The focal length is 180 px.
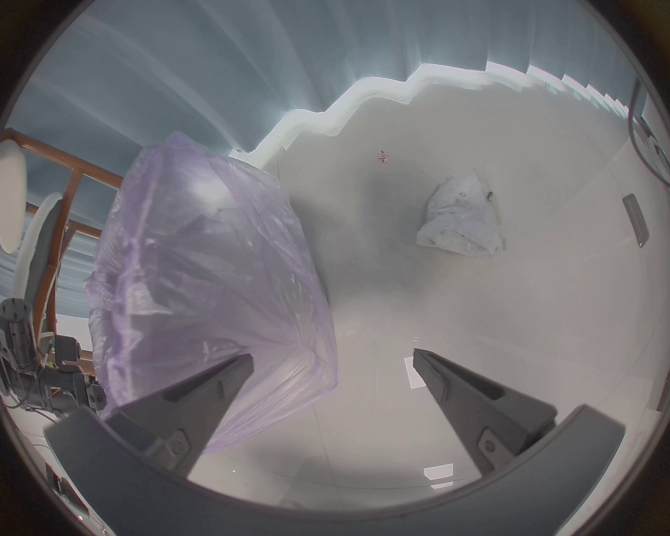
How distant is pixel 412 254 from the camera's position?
0.794ft

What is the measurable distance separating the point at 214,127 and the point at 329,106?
1.000 ft

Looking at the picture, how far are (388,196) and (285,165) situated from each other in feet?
0.87

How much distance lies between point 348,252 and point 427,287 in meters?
0.13

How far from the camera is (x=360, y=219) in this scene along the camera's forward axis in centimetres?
28.4

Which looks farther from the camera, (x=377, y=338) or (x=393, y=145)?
(x=393, y=145)

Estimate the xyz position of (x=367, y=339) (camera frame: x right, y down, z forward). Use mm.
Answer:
(47, 98, 240)

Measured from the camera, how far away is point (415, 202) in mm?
254

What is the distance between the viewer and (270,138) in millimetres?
445

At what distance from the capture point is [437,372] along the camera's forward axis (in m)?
0.07

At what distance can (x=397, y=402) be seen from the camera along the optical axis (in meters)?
0.20

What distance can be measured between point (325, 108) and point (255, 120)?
0.17m

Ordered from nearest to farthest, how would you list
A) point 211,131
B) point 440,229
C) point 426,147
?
point 440,229 → point 426,147 → point 211,131

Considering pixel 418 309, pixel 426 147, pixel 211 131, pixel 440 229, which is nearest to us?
pixel 440 229

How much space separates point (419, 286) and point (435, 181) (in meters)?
0.17

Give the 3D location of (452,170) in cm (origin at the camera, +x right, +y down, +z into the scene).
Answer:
(19.4, -16.1, 24.0)

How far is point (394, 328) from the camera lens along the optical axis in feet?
0.76

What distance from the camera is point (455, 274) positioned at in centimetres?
21.4

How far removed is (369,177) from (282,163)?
0.23 meters

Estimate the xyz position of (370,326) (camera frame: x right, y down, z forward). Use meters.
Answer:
(0.050, 0.080, 0.243)

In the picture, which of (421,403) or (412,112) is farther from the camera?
(412,112)

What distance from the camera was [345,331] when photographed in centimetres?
25.4

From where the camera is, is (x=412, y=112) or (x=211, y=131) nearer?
(x=412, y=112)
